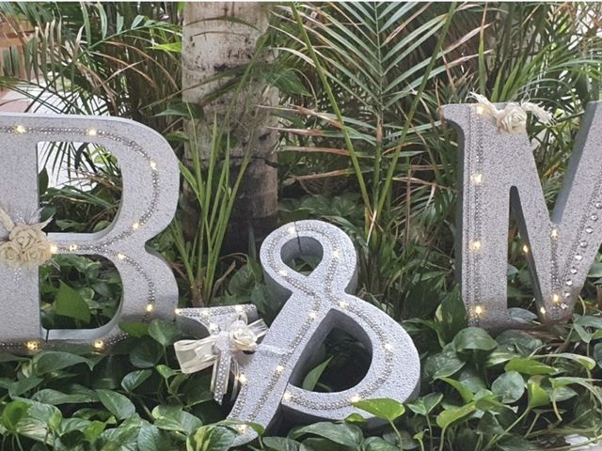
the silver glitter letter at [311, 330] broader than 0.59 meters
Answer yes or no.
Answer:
No
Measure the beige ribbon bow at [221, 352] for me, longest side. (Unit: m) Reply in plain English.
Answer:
The longest visible dimension of the beige ribbon bow at [221, 352] is 0.20 meters.
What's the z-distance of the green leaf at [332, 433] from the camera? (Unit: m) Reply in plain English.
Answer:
The estimated depth of the green leaf at [332, 433] from the camera is 2.46 meters.
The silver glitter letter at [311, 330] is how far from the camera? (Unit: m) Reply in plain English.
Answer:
The silver glitter letter at [311, 330] is at a depth of 2.64 meters.
